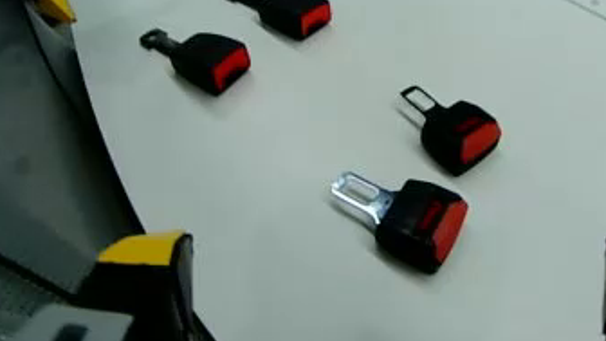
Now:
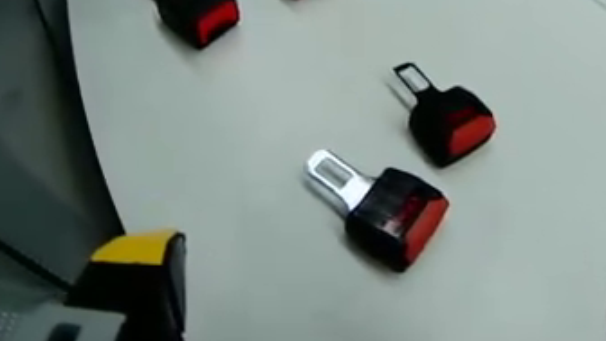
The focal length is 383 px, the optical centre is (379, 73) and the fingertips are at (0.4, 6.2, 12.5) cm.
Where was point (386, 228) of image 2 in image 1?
[413, 233]
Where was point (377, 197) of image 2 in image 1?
[402, 207]
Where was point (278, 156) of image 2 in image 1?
[302, 183]
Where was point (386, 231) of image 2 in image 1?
[414, 237]
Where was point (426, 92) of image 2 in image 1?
[433, 111]
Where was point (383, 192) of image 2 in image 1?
[406, 202]
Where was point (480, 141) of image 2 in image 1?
[490, 147]
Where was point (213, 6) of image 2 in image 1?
[225, 54]
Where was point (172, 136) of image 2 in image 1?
[198, 179]
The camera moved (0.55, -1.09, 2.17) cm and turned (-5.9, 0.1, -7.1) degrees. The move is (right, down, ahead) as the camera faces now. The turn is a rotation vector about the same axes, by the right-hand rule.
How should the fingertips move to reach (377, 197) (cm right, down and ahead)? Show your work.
In image 1: (402, 207)
Lens distortion: small
With the camera's turn undone = (402, 207) rotated by (5.9, -0.1, 7.1) degrees = (387, 166)
Parallax in y = 166 - 197 = -31 px
Pixels from centre = 166 - 73 = 93 px
Depth = (focal length * move down - pixels from centre * move ahead) / parallax = (383 * (-1.09) - 93 * 2.17) / (-31) = (-417.47 - 201.81) / (-31) = -619.28 / (-31) = 20.0 cm
Right of the camera ≈ -0.1 cm
Down from the camera ≈ 6.7 cm
From the fingertips = (right, down, depth) - fingertips = (-0.1, 6.7, 20.0) - (0.4, 6.2, 12.5) = (-0.5, 0.5, 7.5) cm
Would closing now pinch that exact spot? no
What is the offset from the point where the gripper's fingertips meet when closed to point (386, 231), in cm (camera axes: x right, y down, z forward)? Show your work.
In image 1: (414, 237)
Lens distortion: small
With the camera's turn undone = (414, 237) rotated by (5.9, -0.1, 7.1) degrees = (395, 195)
Parallax in y = 195 - 231 = -36 px
Pixels from centre = 195 - 73 = 122 px
Depth = (focal length * move down - pixels from centre * move ahead) / parallax = (383 * (-1.09) - 122 * 2.17) / (-36) = (-417.47 - 264.74) / (-36) = -682.21 / (-36) = 19.0 cm
Right of the camera ≈ 0.4 cm
Down from the camera ≈ 8.3 cm
From the fingertips = (right, down, depth) - fingertips = (0.4, 8.3, 19.0) - (0.4, 6.2, 12.5) = (0.0, 2.1, 6.5) cm
Would closing now pinch that exact spot? no
